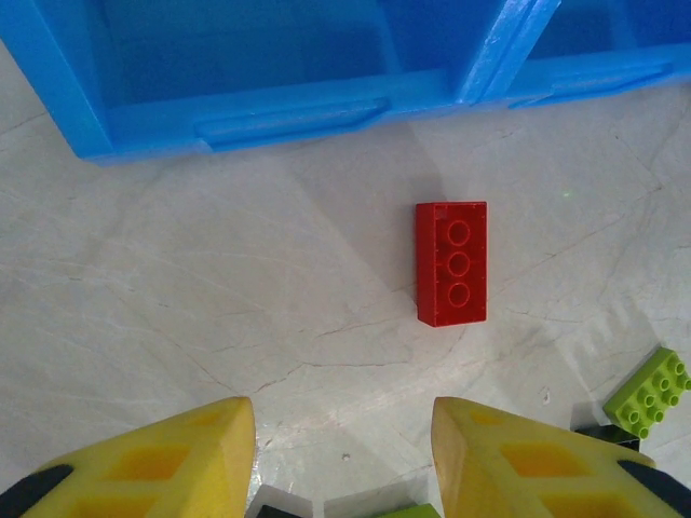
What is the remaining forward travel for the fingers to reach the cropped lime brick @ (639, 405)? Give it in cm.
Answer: ~14.4 centimetres
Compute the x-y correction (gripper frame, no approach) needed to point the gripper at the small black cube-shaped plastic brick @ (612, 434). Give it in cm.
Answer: right 17.7 centimetres and down 14.9 centimetres
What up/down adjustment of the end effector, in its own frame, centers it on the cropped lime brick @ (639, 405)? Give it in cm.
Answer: down 14.1 centimetres
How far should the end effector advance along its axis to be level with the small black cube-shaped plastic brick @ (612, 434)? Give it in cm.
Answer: ~12.7 centimetres
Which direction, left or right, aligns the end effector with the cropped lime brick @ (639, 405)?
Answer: right
